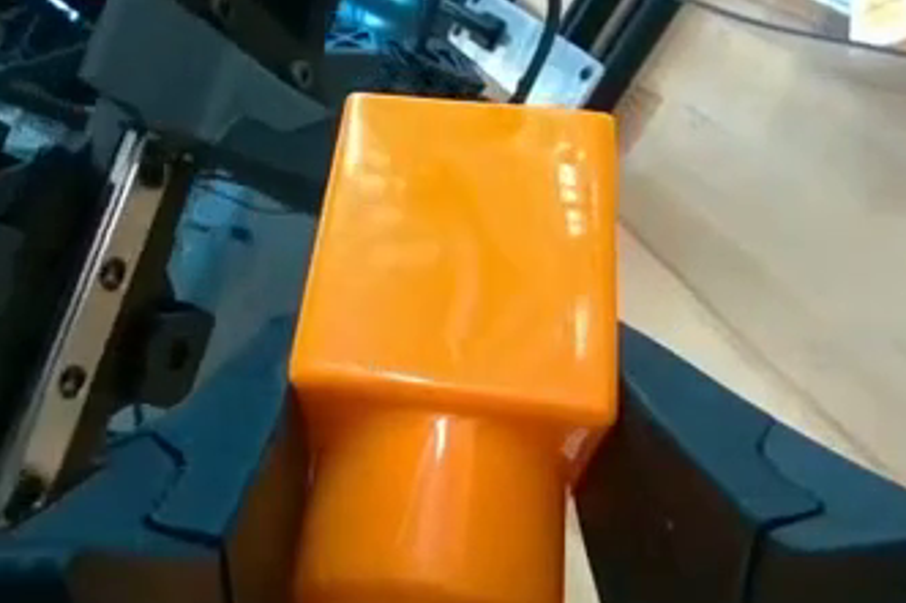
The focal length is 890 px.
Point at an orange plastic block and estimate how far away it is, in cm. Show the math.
Pixel: (457, 328)
Edge pixels: (296, 390), (615, 390)
Size in the image = 615 − 296 = 319 px
Real size ≈ 3.0 cm
Distance = focal length × real size ÷ size in the image = 890 × 3.0 ÷ 319 = 8.4 cm
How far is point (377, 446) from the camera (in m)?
0.081
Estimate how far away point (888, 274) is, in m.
0.378
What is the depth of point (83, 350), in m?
0.158
